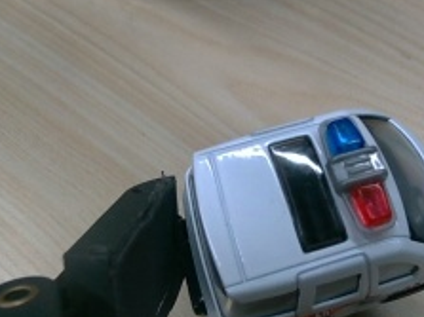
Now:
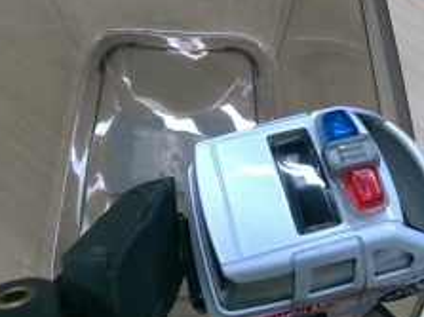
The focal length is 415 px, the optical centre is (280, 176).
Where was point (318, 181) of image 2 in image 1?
moved
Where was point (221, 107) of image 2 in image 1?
out of view
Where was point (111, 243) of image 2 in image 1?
on the gripper
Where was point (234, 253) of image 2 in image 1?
moved
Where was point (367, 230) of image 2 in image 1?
moved
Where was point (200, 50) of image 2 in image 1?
out of view
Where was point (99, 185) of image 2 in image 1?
out of view
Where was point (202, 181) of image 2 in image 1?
moved
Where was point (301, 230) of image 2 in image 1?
moved
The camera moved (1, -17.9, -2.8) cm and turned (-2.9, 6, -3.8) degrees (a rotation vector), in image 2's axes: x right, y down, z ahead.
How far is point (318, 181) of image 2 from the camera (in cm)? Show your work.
Same point in image 1: it moved, so can't triangulate
Depth by eye ≈ 7.8 cm
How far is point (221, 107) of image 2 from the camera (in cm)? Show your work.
Same point in image 1: out of view, so can't triangulate
Depth by eye ≈ 26.8 cm
